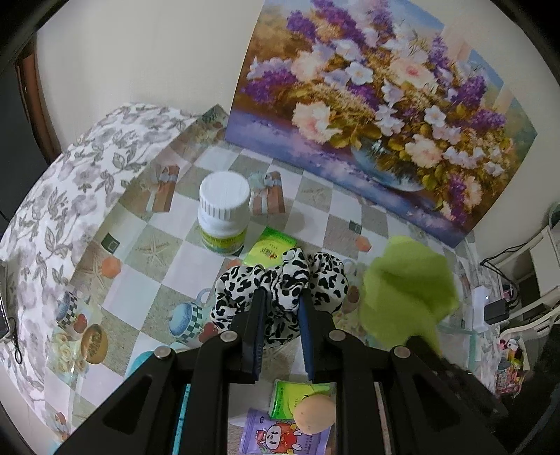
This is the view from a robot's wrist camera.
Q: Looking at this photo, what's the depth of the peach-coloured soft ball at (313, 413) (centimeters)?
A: About 16.8 centimeters from the camera.
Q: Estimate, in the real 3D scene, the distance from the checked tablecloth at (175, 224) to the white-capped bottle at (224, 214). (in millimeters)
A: The distance is about 124 millimeters.
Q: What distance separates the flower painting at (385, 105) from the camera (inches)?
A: Close to 10.5 inches.
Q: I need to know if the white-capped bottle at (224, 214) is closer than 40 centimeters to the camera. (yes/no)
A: Yes.
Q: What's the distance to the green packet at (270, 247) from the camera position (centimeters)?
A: Estimated at 27.0 centimeters.
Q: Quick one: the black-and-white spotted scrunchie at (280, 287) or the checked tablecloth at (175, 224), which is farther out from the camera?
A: The checked tablecloth is the farther one.
